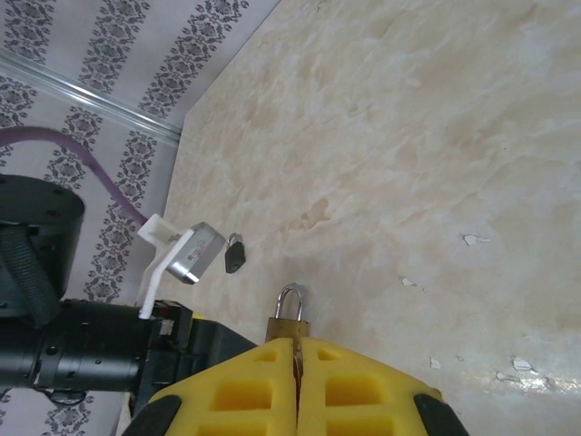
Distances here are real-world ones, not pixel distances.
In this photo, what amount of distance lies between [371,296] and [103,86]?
0.822 metres

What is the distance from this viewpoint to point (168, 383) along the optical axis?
0.710 ft

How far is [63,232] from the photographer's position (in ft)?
0.598

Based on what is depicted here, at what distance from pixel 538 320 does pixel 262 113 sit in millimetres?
434

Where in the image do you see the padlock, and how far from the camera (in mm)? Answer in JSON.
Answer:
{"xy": [290, 313], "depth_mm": 336}

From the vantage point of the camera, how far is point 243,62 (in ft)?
2.144

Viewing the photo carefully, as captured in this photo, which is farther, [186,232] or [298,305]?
[298,305]

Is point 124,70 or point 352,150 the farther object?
point 124,70

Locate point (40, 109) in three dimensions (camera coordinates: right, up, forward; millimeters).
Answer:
(-544, 244, 768)

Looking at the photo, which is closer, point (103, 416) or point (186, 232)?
point (186, 232)

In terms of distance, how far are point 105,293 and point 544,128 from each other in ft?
2.618

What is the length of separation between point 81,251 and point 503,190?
785 millimetres

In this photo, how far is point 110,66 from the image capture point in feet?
2.493

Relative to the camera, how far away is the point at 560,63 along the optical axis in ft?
0.673

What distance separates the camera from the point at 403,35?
0.322m

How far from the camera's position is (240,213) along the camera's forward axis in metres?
0.487

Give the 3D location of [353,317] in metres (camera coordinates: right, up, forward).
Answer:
(0.048, -0.073, 0.274)

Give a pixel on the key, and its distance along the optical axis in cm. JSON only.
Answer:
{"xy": [296, 356], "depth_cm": 7.9}

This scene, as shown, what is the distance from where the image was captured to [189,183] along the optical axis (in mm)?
707
